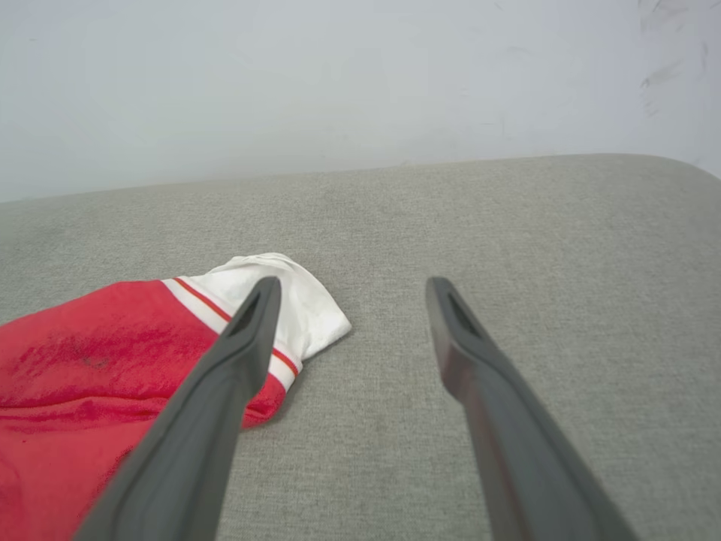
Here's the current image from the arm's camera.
the spot at pixel (167, 81) depth from viewpoint = 0.507 metres
the spot at pixel (460, 174) z-depth = 0.390 metres
dist the spot at pixel (266, 267) to the spot at pixel (460, 95) = 0.425 metres
which nearer the spot at pixel (563, 285) or the spot at pixel (29, 375) = the spot at pixel (29, 375)
the spot at pixel (266, 267) distance from viewpoint = 0.239 metres
